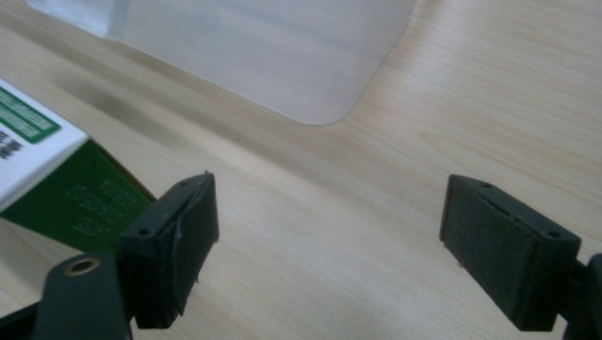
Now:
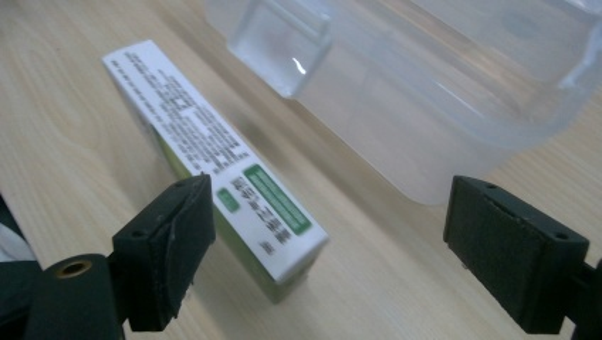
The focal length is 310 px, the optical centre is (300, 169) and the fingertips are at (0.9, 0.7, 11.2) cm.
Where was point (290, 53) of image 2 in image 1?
out of view
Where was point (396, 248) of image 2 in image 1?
[296, 178]
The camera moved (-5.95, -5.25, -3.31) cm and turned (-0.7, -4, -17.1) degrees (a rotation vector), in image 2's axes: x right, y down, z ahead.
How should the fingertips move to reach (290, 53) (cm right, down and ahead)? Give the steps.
In image 1: out of view, so can't triangulate
Depth ≈ 20.4 cm
Right of the camera = (x - centre x) * depth / focal length = (290 - 300) * 20.4 / 310 = -0.7 cm
Down from the camera = (y - centre y) * depth / focal length = (53 - 169) * 20.4 / 310 = -7.6 cm
From the fingertips = (right, down, depth) - fingertips = (-0.7, -7.6, 20.4) - (0.9, 0.7, 11.2) = (-1.6, -8.3, 9.2) cm
If I closed now, would that point be between the fingertips? no
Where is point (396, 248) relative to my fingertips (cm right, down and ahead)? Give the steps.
In image 1: (296, 178)
Lens distortion: small
Without the rotation = (296, 178) rotated by (0.7, 4, 17.1) degrees = (315, 176)
Parallax in x = 315 - 396 = -81 px
Pixels from centre = 315 - 300 = 15 px
Depth = (focal length * move right - pixels from centre * move ahead) / parallax = (310 * (-5.95) - 15 * (-3.31)) / (-81) = (-1844.5 - (-49.65)) / (-81) = -1794.85 / (-81) = 22.2 cm
Right of the camera = (x - centre x) * depth / focal length = (396 - 300) * 22.2 / 310 = 6.9 cm
Down from the camera = (y - centre y) * depth / focal length = (248 - 169) * 22.2 / 310 = 5.7 cm
From the fingertips = (right, down, depth) - fingertips = (6.9, 5.7, 22.2) - (0.9, 0.7, 11.2) = (6.0, 5.0, 11.0) cm
If I closed now, would that point be between the fingertips? no
